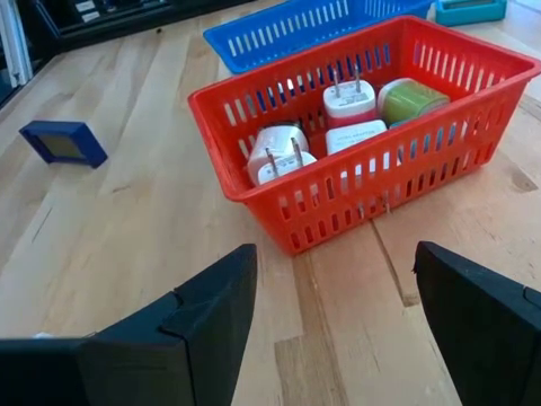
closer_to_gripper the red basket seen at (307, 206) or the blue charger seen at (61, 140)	red basket
